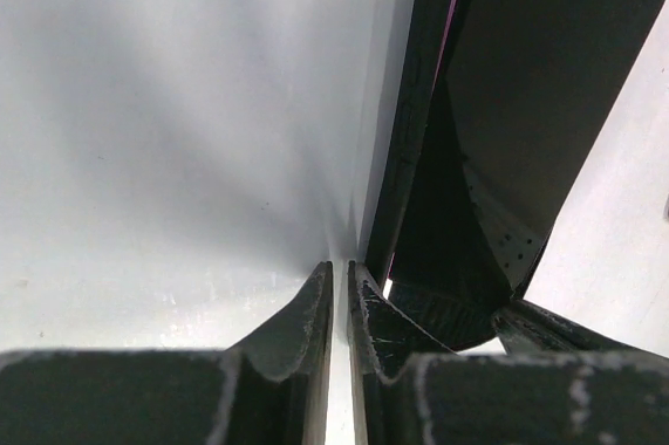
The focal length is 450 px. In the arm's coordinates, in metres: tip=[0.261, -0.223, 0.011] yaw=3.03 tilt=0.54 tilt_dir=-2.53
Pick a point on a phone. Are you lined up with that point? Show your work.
Phone: pixel (550, 15)
Going straight down, the gripper lands at: (335, 266)
Error right in the picture ≈ 0.055 m
Error up in the picture ≈ 0.076 m
Picture right, in the arm's axes = (cos(yaw), sin(yaw)) = (cos(3.03), sin(3.03)) = (-0.994, 0.111)
Picture up, in the arm's axes = (-sin(yaw), cos(yaw)) = (-0.111, -0.994)
Move = error right · picture right + error up · picture up = 0.055 · (-0.994, 0.111) + 0.076 · (-0.111, -0.994) = (-0.063, -0.069) m
Target = tip + move = (0.261, -0.223) + (-0.063, -0.069) = (0.198, -0.292) m
Length of the move = √((-0.063)² + (-0.069)²) = 0.093 m
Lined up (within 0.02 m)? 0.093 ≥ 0.02, so no
